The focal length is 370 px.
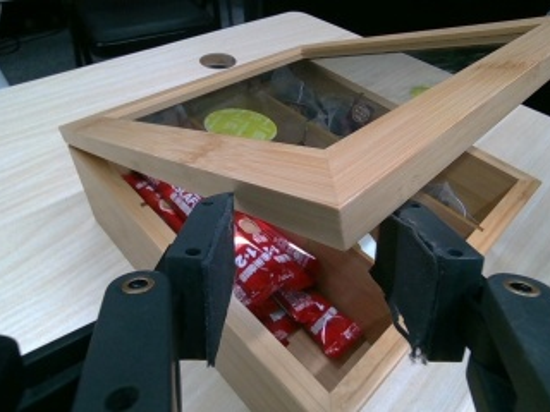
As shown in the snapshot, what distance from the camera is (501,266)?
0.965 feet

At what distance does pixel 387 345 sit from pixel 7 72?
6.640 feet

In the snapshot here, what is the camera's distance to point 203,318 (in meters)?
0.074

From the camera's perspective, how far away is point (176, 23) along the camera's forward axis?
3.670 ft

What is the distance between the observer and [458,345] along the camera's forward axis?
2.90 inches

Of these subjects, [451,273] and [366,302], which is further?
[366,302]

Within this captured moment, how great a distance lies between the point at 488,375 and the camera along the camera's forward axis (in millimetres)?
64

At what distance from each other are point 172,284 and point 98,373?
24mm

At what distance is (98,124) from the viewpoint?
0.226 meters

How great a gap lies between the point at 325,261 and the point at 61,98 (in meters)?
0.362

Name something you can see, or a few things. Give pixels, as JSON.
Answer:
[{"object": "glass-paned lid", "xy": [360, 169]}]

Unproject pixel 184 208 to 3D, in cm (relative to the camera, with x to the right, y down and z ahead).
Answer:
(-5.7, 0.2, 23.5)

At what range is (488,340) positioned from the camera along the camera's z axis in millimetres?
63

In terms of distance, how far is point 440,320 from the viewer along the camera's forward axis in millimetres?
71

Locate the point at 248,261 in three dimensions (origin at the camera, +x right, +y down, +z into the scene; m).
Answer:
(-0.015, 0.031, 0.208)

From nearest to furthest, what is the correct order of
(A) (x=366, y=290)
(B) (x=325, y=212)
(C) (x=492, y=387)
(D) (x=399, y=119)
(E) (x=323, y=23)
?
(C) (x=492, y=387)
(B) (x=325, y=212)
(D) (x=399, y=119)
(A) (x=366, y=290)
(E) (x=323, y=23)

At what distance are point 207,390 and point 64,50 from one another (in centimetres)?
208.8
